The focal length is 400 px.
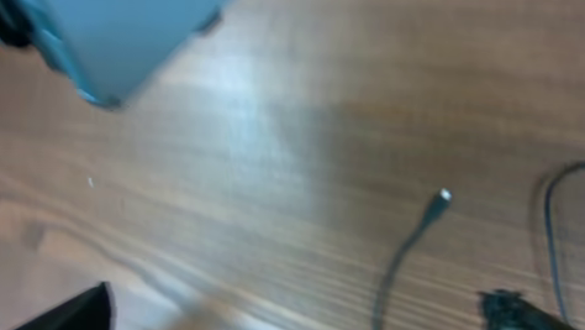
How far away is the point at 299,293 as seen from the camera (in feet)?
1.39

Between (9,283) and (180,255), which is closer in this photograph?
(180,255)

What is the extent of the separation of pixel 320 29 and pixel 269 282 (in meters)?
0.29

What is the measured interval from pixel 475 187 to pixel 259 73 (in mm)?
266

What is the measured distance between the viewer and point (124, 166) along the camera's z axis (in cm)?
53.6

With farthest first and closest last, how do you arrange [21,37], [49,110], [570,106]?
[49,110] → [570,106] → [21,37]

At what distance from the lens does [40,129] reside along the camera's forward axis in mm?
608

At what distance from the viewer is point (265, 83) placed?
468 millimetres

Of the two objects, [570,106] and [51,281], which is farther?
[51,281]

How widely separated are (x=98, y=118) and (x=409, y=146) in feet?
1.40

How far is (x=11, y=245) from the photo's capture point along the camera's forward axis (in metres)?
0.60

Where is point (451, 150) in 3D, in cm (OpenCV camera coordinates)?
(15.3, -1.4, 38.2)

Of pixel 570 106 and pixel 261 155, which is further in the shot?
pixel 261 155

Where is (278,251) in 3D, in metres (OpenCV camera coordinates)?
(-0.015, 0.094, 0.438)

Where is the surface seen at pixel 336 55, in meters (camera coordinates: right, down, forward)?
(0.048, -0.121, 0.439)

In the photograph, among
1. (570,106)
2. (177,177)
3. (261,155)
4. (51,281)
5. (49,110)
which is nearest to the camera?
(570,106)

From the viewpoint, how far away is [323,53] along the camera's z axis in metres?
0.45

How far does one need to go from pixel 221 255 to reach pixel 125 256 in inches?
5.67

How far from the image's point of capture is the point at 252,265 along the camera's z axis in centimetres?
44.8

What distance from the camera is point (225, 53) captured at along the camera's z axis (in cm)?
49.5

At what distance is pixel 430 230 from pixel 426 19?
21.4 cm

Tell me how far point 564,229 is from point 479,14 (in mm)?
215

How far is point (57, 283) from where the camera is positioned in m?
0.56
